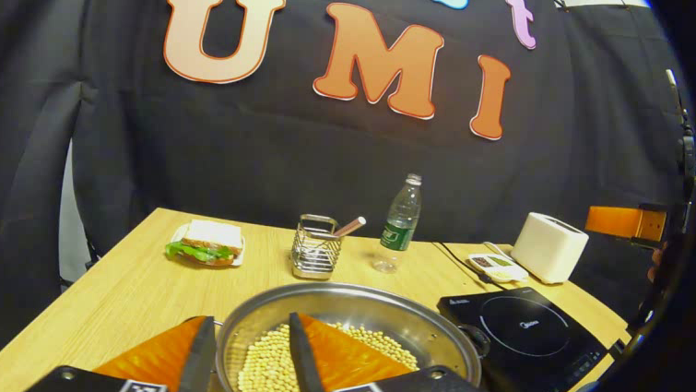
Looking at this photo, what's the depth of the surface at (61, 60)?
37cm
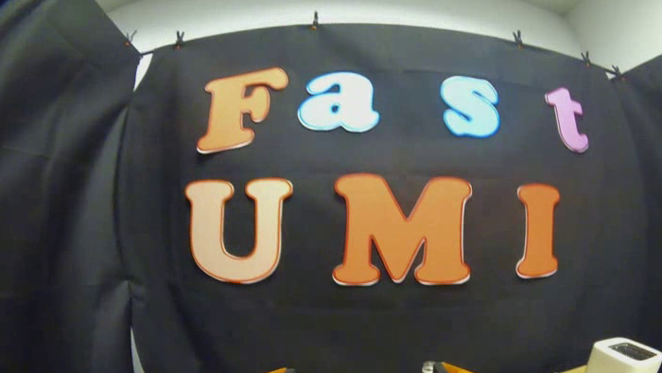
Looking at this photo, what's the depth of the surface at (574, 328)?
66cm
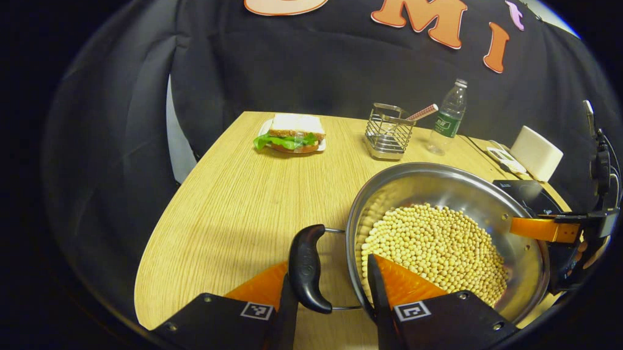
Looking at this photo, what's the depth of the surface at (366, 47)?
49cm
